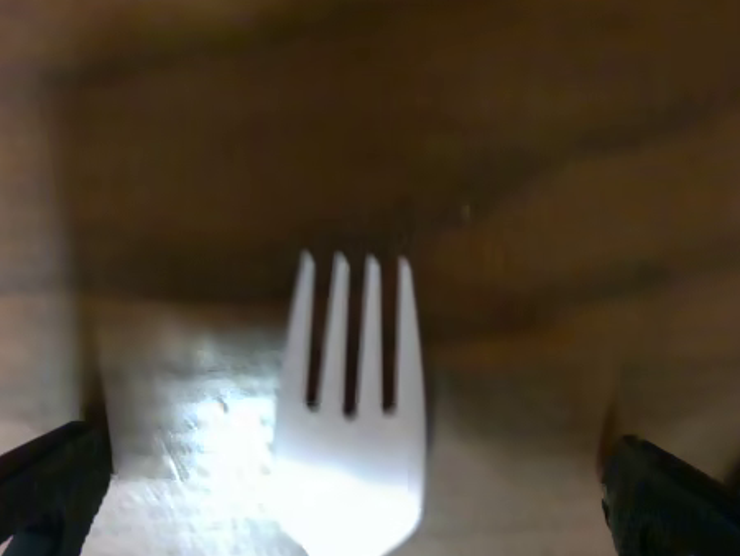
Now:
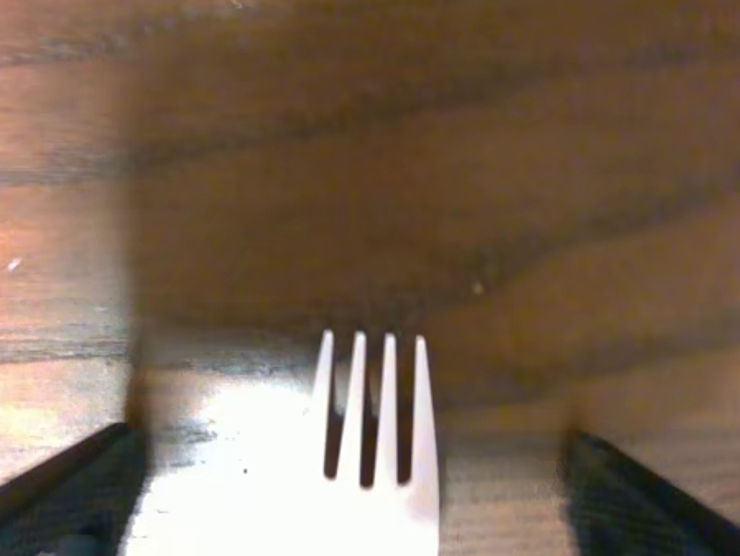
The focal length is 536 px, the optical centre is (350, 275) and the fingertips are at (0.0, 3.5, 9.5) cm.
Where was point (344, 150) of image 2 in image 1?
[321, 58]
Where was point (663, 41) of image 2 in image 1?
out of view
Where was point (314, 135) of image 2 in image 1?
[290, 41]
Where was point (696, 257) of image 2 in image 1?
[689, 175]
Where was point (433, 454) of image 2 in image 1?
[419, 381]
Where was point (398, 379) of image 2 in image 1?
[383, 306]
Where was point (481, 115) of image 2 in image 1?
[465, 19]
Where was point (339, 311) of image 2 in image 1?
[318, 235]
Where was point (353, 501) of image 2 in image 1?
[335, 440]
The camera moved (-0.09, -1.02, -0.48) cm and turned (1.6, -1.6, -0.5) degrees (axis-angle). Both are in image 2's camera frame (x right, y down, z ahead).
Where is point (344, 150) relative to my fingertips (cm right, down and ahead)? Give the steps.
Match in image 1: (321, 58)
Lens distortion: small
Without the rotation = (321, 58) rotated by (-1.6, 1.6, 0.5) degrees = (338, 75)
Shift in y = 75 - 150 = -75 px
Pixels from centre = 75 - 275 = -200 px
Depth = (focal length * move down - pixels from centre * move ahead) / shift = (536 * (-1.02) - (-200) * (-0.48)) / (-75) = (-546.72 - 96) / (-75) = -642.72 / (-75) = 8.6 cm
Right of the camera = (x - centre x) * depth / focal length = (344 - 350) * 8.6 / 536 = -0.1 cm
Down from the camera = (y - centre y) * depth / focal length = (150 - 275) * 8.6 / 536 = -2.0 cm
From the fingertips = (right, down, depth) - fingertips = (-0.1, -2.0, 8.6) - (0.0, 3.5, 9.5) = (-0.1, -5.5, -0.9) cm
Is that point where the fingertips would close? no
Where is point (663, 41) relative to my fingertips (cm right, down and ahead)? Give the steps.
Match in image 1: out of view, so can't triangulate
Depth ≈ 8.0 cm
Right of the camera = (x - centre x) * depth / focal length = (663 - 350) * 8.0 / 536 = 4.7 cm
Down from the camera = (y - centre y) * depth / focal length = (41 - 275) * 8.0 / 536 = -3.5 cm
From the fingertips = (right, down, depth) - fingertips = (4.7, -3.5, 8.0) - (0.0, 3.5, 9.5) = (4.7, -7.0, -1.5) cm
Is that point where the fingertips would close? no
